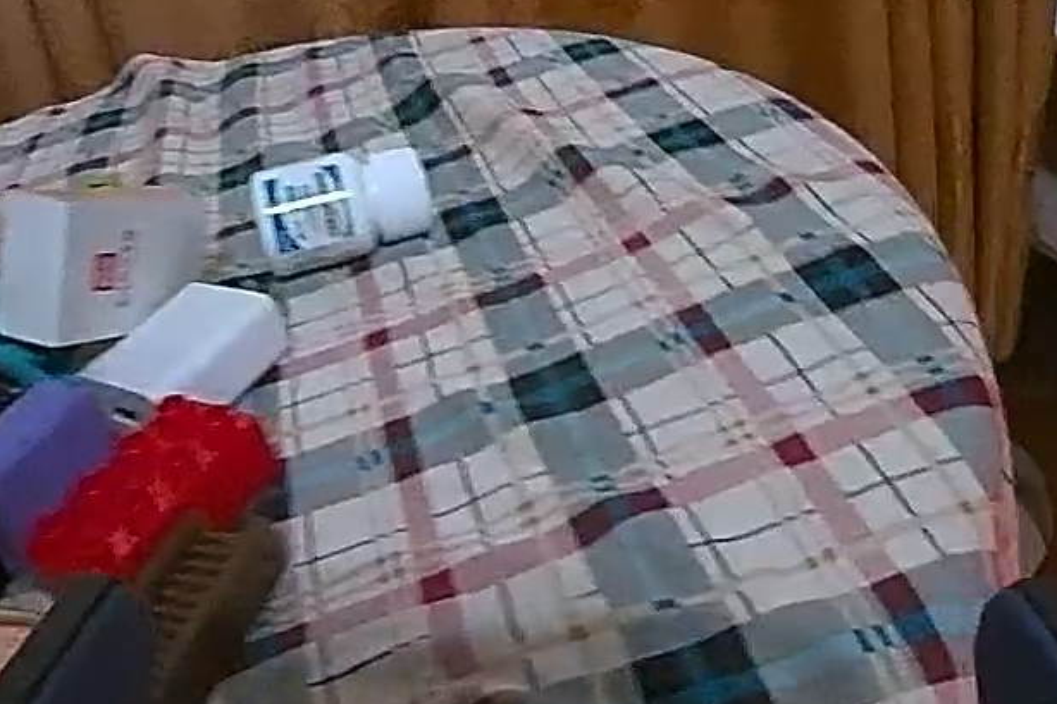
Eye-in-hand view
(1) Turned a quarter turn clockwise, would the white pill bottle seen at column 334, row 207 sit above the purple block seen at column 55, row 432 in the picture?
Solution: no
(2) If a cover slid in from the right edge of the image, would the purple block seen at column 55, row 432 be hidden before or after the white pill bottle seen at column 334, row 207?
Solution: after
